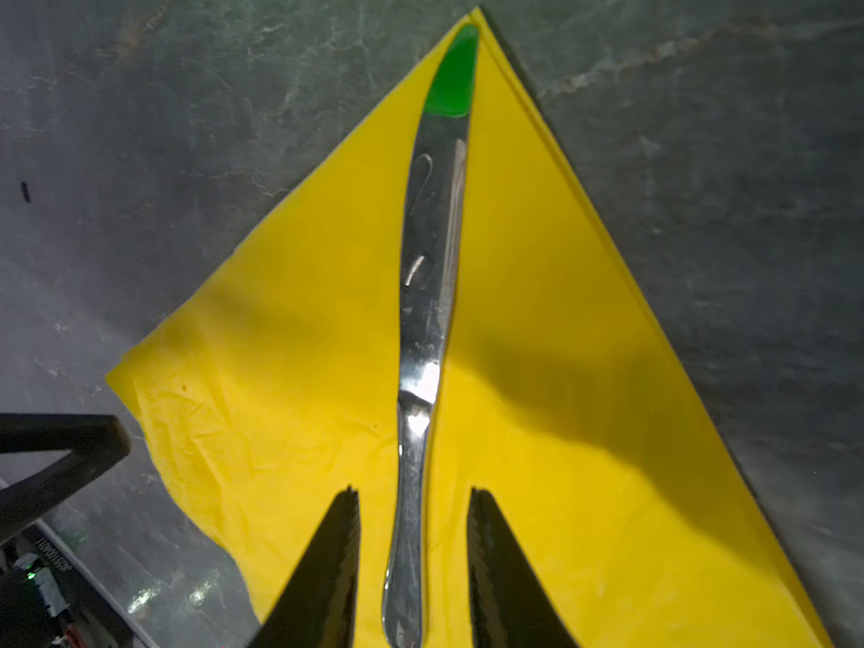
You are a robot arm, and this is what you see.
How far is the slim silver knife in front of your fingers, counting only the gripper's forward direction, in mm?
48 millimeters.
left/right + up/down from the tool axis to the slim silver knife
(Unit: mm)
Right by 8 millimeters, up by 60 millimeters.
